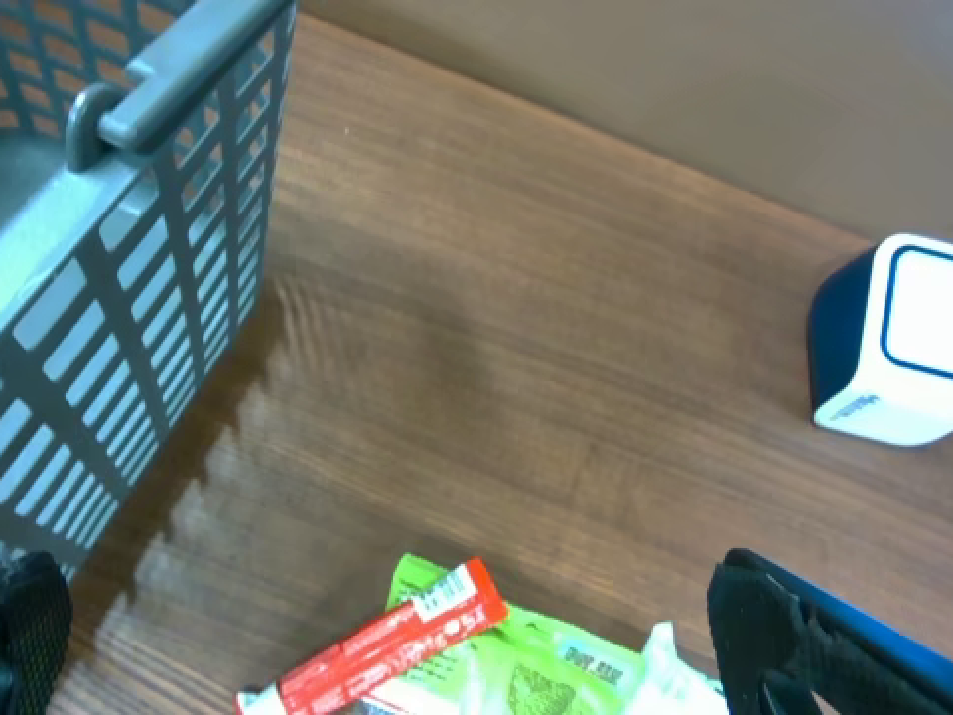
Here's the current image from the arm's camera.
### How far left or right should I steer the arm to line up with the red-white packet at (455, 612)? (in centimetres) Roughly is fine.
3 centimetres to the right

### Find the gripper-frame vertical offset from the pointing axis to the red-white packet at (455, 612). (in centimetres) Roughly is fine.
20 centimetres down

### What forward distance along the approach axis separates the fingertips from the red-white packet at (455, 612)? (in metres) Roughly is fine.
0.17 metres

